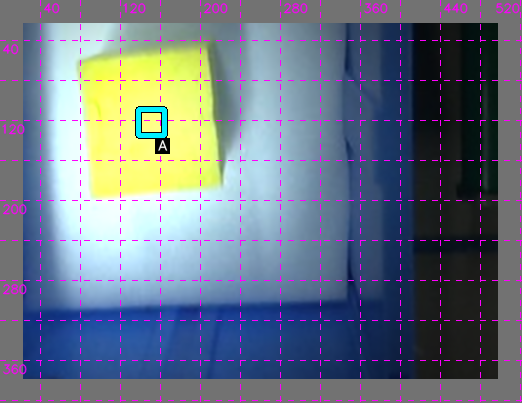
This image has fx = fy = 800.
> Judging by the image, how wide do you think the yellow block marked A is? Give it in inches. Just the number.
2.3
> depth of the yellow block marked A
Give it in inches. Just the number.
13.9
